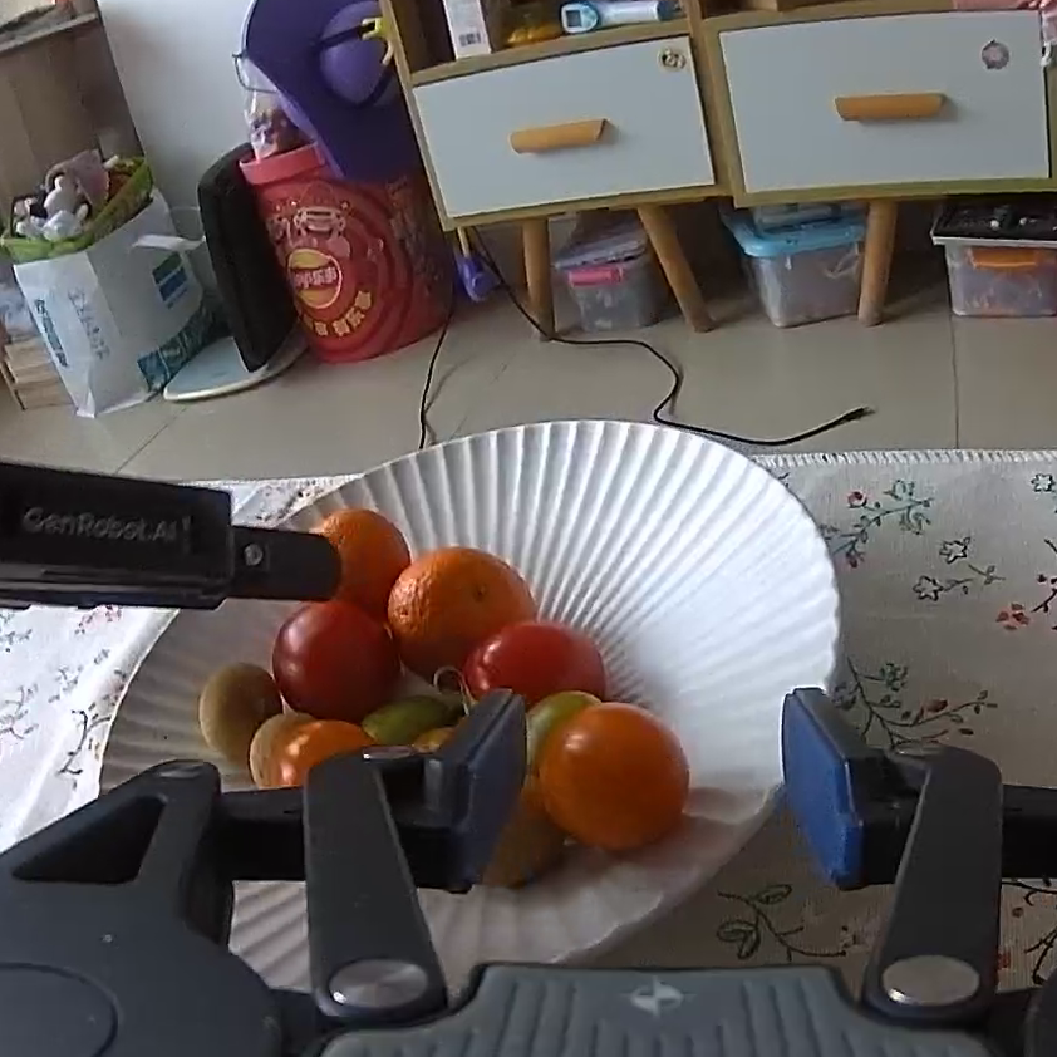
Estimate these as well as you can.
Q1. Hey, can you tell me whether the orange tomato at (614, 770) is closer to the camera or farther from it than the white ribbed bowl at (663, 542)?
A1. Closer.

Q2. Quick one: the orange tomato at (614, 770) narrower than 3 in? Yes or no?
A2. Yes.

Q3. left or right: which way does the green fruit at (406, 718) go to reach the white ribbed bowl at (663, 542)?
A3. Right.

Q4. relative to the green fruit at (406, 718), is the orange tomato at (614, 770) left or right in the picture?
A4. Right.

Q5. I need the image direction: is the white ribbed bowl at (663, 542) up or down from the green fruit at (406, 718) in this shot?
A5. Up.

